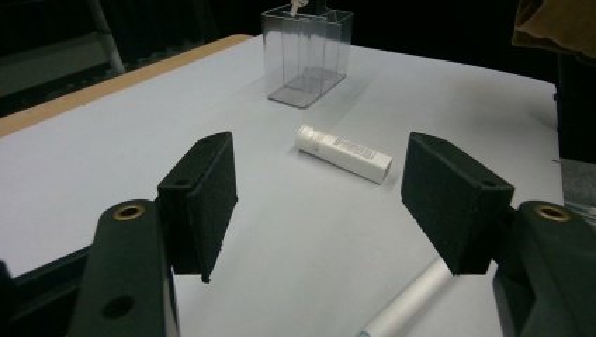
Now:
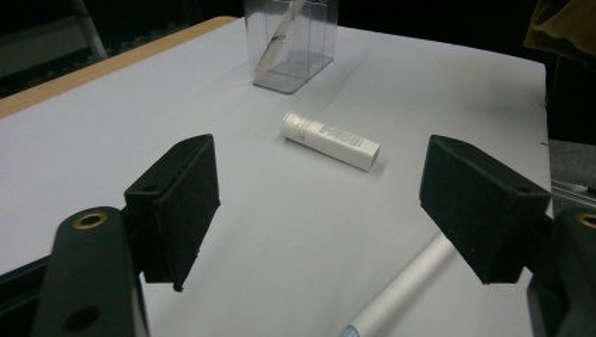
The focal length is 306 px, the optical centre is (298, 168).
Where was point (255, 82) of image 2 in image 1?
[270, 96]
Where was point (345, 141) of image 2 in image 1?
[358, 153]
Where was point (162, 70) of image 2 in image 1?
[181, 84]
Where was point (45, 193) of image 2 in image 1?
[70, 196]
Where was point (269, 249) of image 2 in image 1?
[283, 255]
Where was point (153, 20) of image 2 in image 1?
[170, 37]
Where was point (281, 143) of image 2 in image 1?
[295, 155]
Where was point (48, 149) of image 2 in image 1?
[73, 155]
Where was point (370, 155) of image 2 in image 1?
[382, 167]
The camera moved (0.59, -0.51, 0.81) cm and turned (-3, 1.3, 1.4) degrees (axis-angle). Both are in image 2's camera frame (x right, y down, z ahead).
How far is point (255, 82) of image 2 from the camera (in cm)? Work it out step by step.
In image 1: (270, 96)
Lens distortion: small
Corrected for the turn = (270, 96) rotated by (3, -1.3, -1.4) degrees = (261, 79)
Shift in x = 261 − 255 = 6 px, too small to triangulate
Depth ≈ 37.5 cm
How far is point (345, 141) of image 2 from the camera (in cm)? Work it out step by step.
In image 1: (358, 153)
Lens distortion: small
Corrected for the turn = (358, 153) rotated by (3, -1.3, -1.4) degrees = (350, 136)
Shift in x = 350 − 345 = 5 px, too small to triangulate
Depth ≈ 26.1 cm
